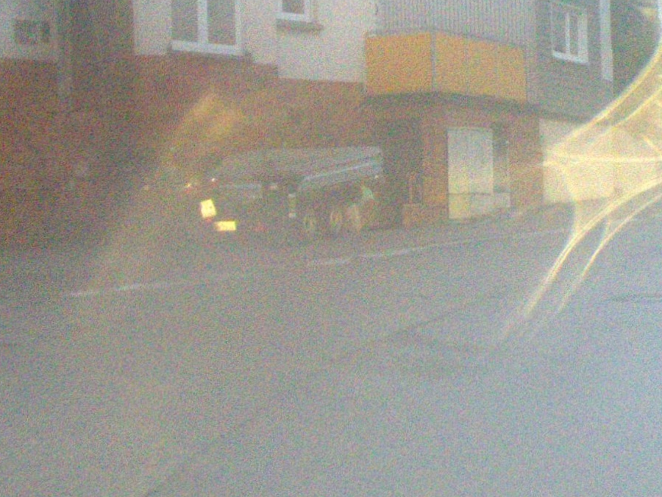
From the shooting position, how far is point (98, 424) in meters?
12.3

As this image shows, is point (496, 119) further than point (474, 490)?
Yes

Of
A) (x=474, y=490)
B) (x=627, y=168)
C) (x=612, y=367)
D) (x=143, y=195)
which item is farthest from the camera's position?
(x=627, y=168)

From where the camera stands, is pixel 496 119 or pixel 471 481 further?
pixel 496 119

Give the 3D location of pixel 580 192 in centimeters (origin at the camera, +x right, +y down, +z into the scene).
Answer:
(433, -96, 4358)

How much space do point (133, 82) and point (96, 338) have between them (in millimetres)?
16420

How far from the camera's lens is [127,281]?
74.7 ft

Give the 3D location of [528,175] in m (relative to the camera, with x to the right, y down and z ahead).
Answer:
(3.12, -1.15, 39.81)

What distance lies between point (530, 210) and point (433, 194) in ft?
4.89

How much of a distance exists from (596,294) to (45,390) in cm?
764

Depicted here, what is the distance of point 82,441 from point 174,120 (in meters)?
21.8

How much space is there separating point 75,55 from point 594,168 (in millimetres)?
13533

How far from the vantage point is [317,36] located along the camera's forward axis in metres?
38.0

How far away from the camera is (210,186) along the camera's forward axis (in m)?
29.8

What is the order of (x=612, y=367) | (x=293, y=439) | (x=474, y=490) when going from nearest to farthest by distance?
(x=474, y=490), (x=293, y=439), (x=612, y=367)

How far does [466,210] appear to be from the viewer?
3809cm

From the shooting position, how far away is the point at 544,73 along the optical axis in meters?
42.3

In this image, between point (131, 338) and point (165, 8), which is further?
point (165, 8)

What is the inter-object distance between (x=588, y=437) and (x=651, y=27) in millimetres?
47064

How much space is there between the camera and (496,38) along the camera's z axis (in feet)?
132

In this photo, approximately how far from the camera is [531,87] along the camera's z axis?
42440 mm

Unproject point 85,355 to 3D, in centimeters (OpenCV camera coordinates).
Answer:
(-150, 65, 1558)

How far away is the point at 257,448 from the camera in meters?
11.5
